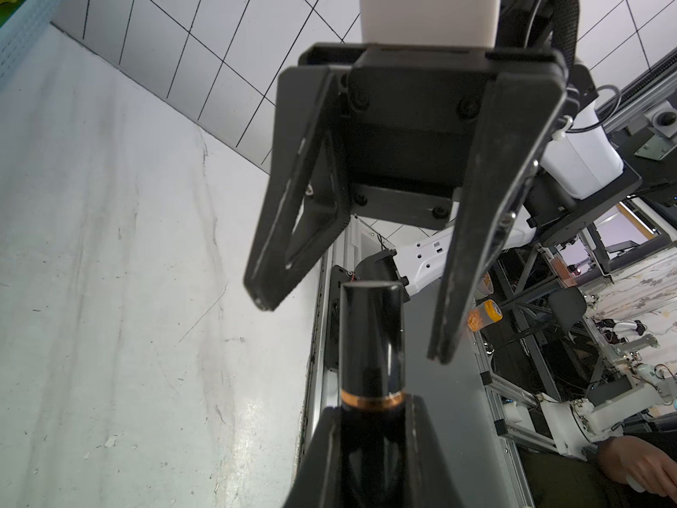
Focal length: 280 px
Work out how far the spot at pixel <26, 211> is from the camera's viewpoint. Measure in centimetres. 30.2
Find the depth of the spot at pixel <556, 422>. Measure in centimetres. 74.7
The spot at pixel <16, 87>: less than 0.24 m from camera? Nope.
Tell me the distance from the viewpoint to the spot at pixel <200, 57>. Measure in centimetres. 51.6
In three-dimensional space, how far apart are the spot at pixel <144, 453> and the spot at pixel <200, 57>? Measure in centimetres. 55.4
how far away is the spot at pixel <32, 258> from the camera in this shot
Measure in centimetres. 28.6
